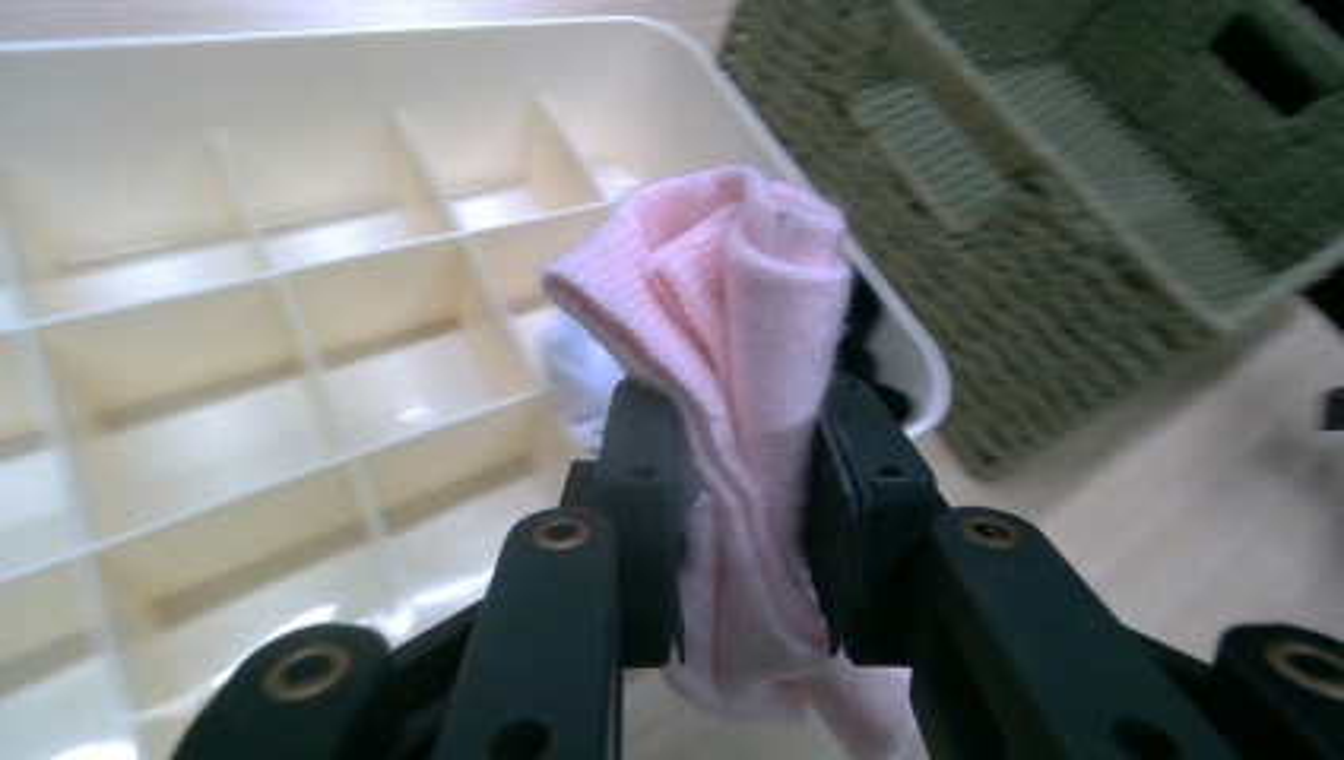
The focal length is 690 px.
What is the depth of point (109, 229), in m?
0.226
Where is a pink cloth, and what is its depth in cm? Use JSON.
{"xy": [702, 283], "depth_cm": 8.6}
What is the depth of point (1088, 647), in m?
0.054
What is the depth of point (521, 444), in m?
0.231
